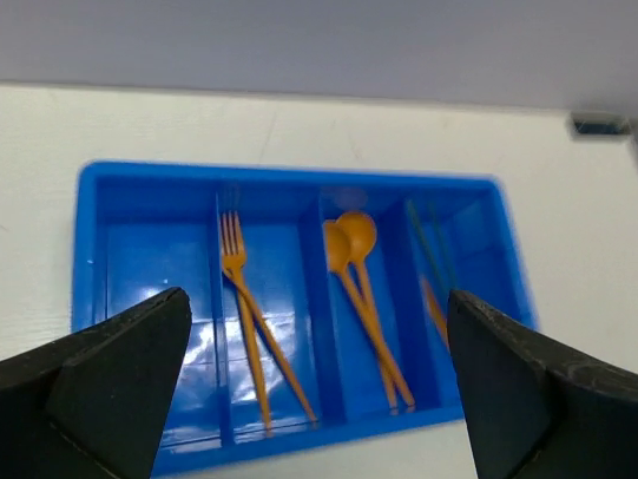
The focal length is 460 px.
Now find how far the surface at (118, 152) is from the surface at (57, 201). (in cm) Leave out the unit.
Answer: 6.4
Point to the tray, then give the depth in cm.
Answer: (155, 267), 37.7 centimetres
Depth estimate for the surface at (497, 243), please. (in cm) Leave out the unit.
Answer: 41.5
